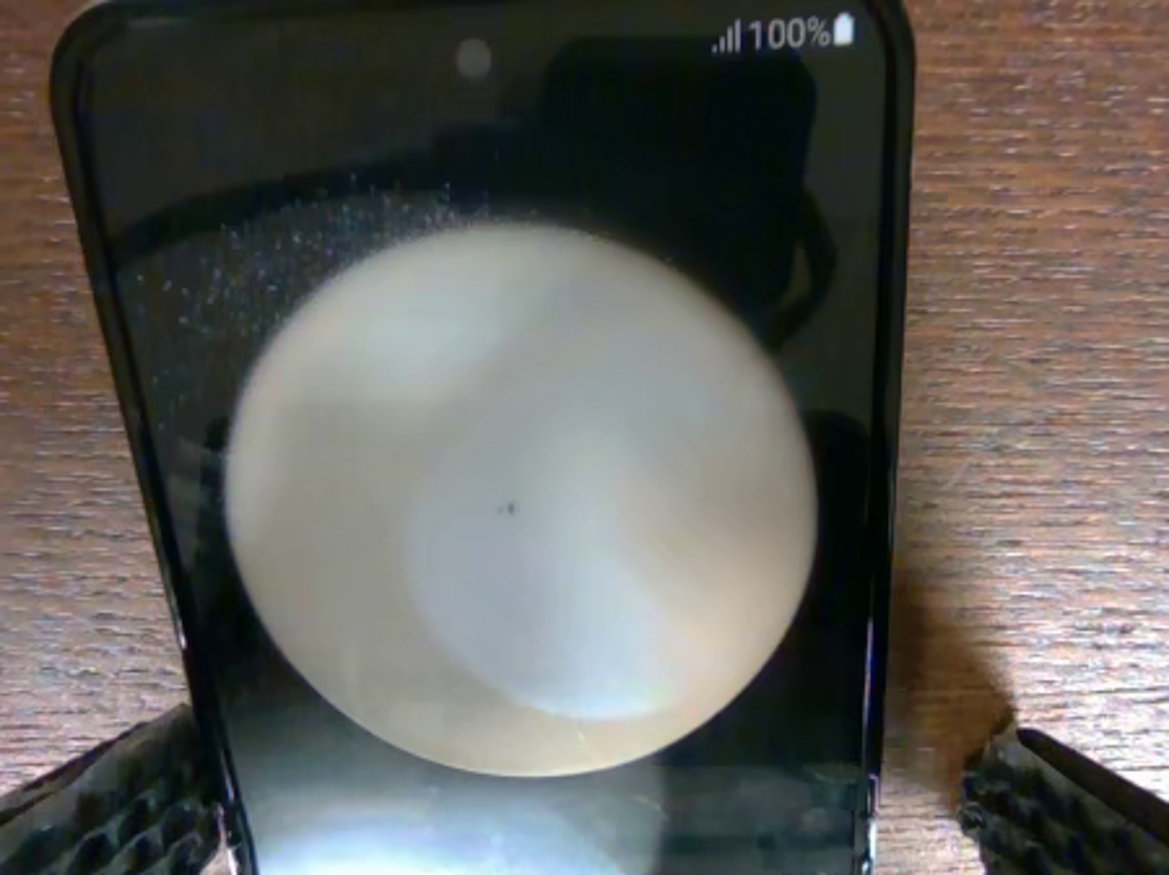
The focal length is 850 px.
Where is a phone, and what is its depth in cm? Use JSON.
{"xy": [294, 131], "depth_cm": 6.7}
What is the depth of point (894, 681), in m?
0.093
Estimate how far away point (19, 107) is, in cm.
7.8
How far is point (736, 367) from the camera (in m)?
0.072
